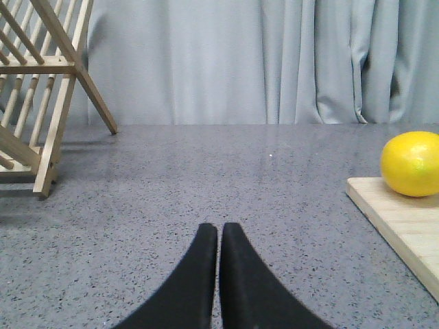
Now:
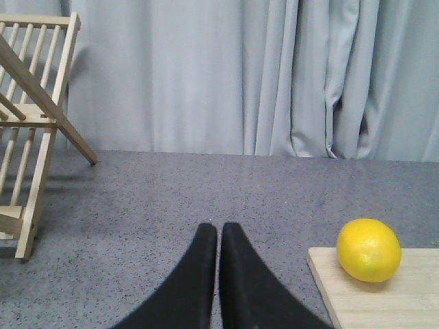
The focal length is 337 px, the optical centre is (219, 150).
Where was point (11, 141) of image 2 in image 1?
[30, 89]
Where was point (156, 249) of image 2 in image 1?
[181, 188]
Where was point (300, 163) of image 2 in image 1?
[328, 127]
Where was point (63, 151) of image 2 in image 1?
[84, 126]
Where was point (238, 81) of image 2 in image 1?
[258, 43]
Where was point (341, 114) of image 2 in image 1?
[370, 73]
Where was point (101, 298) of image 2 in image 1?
[123, 223]
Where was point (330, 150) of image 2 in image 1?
[360, 114]
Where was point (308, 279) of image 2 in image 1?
[349, 206]
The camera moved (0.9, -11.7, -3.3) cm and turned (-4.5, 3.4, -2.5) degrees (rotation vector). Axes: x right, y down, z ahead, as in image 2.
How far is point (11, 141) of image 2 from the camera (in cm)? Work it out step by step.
In image 1: (30, 89)
Lens distortion: small
With the camera's turn undone = (30, 89) rotated by (4.5, -3.4, 2.5) degrees = (2, 49)
Parallax in y = 49 - 141 = -92 px
Pixels from centre = 49 - 150 = -101 px
Depth = (focal length · move down - pixels from centre · move ahead) / parallax = (337 · (-11.7) - (-101) · (-3.3)) / (-92) = (-3942.9 - 333.3) / (-92) = -4276.2 / (-92) = 46.5 cm
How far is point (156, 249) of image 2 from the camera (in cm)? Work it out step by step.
In image 1: (181, 188)
Lens distortion: small
With the camera's turn undone = (181, 188) rotated by (4.5, -3.4, 2.5) degrees = (160, 159)
Parallax in y = 159 - 249 = -90 px
Pixels from centre = 159 - 150 = 9 px
Depth = (focal length · move down - pixels from centre · move ahead) / parallax = (337 · (-11.7) - 9 · (-3.3)) / (-90) = (-3942.9 - (-29.7)) / (-90) = -3913.2 / (-90) = 43.5 cm
